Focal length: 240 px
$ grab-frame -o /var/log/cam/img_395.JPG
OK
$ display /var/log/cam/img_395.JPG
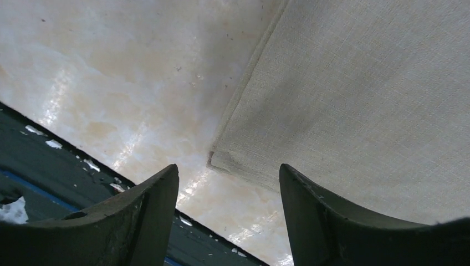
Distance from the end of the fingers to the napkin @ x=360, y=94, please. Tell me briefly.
Looks like 0.092 meters.
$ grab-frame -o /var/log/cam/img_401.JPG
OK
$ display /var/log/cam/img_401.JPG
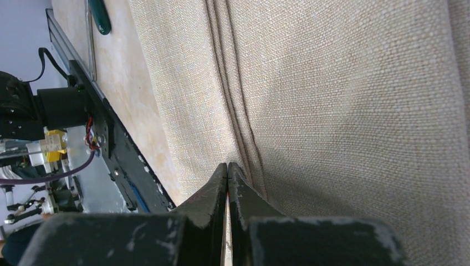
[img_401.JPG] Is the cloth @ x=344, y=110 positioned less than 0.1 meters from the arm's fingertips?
yes
